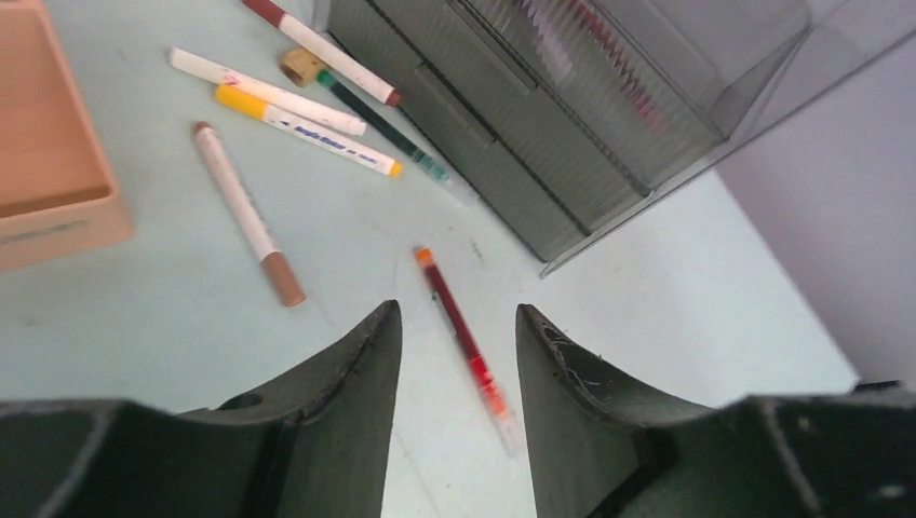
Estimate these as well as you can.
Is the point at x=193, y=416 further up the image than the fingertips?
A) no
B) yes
A)
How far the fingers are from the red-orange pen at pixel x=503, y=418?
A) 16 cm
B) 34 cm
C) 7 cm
A)
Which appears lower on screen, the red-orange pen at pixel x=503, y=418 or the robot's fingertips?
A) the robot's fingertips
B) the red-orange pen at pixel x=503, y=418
B)
